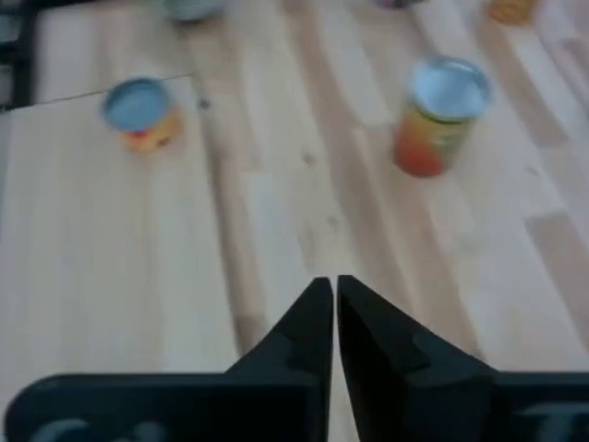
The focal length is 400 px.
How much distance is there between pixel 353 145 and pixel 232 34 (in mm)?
227

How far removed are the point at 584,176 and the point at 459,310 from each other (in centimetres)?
20.3

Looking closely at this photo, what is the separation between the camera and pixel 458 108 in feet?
1.083

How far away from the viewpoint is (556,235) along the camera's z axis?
1.254 feet

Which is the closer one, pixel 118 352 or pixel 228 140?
pixel 118 352

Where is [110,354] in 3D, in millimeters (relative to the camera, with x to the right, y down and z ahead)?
(-142, 103, 307)

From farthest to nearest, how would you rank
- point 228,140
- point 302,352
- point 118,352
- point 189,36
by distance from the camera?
point 189,36, point 228,140, point 118,352, point 302,352

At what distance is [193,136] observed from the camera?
0.392 meters

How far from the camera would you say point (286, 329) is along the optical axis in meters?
0.073

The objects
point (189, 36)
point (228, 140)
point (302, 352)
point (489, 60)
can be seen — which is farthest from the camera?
point (189, 36)

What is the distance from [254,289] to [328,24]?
35.6 centimetres

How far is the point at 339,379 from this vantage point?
1.102 ft

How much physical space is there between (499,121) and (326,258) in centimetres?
25.1

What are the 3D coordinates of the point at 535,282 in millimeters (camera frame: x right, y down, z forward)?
(221, 57, 364)

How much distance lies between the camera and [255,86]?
1.558 ft

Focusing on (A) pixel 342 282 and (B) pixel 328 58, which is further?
(B) pixel 328 58

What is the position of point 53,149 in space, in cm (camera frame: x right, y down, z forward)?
(-23.7, -7.1, 39.4)

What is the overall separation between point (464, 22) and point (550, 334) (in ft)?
1.267

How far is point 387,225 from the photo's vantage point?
15.50 inches

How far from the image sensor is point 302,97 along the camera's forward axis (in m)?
0.465

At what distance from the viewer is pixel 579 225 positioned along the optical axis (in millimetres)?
385

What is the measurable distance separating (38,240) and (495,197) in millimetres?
433

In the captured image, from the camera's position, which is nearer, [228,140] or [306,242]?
[306,242]
